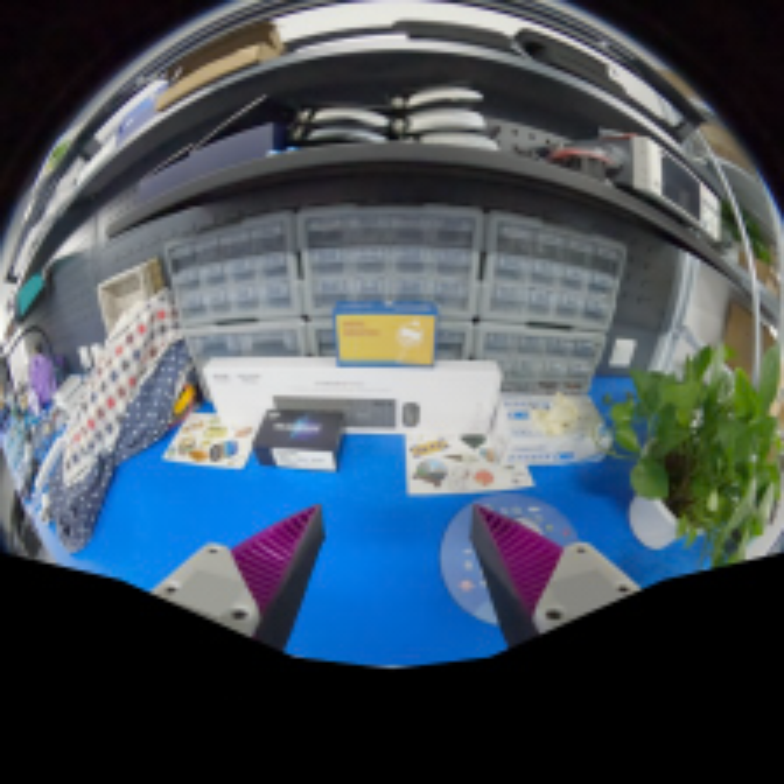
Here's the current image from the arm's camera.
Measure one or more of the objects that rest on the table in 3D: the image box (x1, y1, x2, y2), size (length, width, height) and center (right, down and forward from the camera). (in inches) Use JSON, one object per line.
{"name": "black small box", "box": [252, 410, 346, 472], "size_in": [5.7, 3.3, 2.1], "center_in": [-6.0, 3.4, 19.5]}

